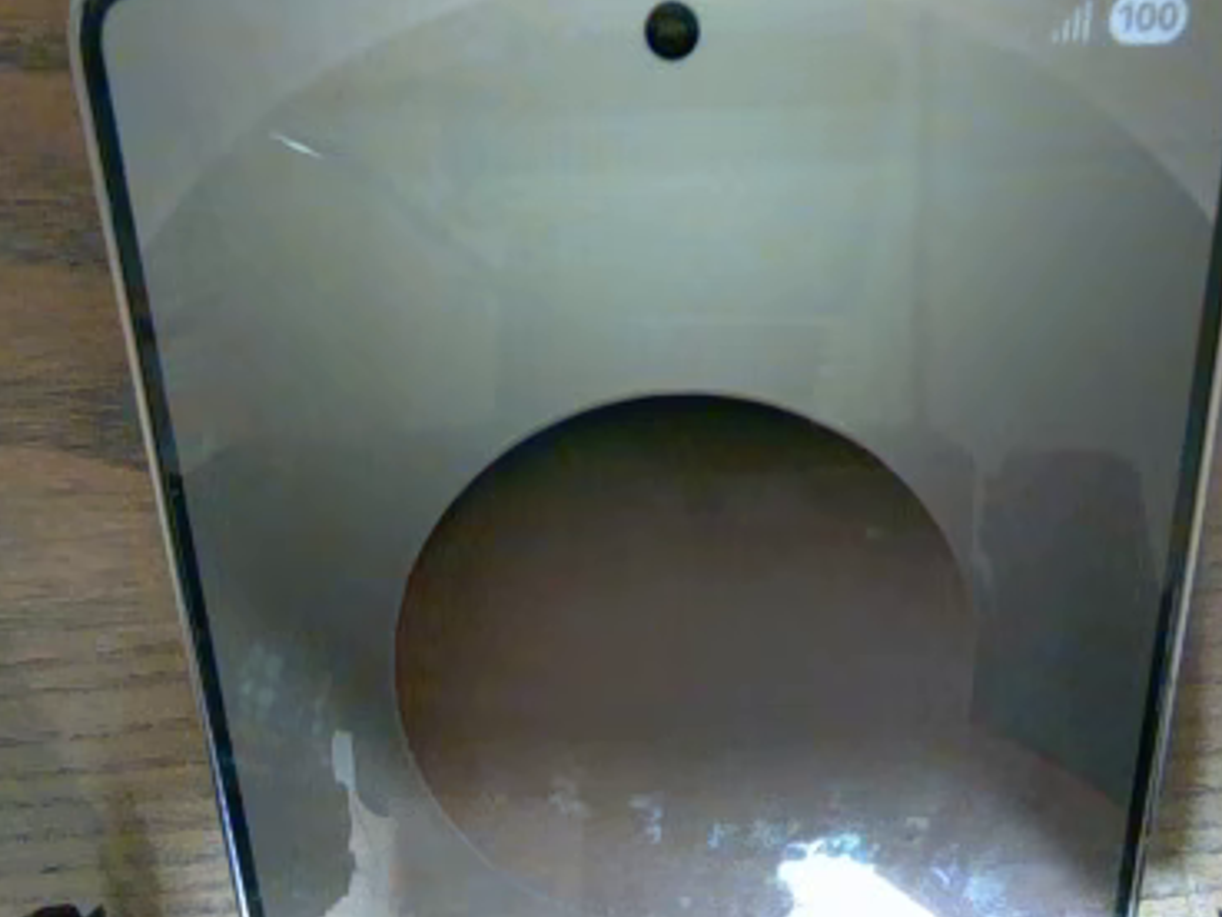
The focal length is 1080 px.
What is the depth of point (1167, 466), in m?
0.08
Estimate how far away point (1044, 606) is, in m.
0.08
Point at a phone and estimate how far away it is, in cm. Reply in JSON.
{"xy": [679, 310], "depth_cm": 7.4}
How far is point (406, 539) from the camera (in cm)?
8.0
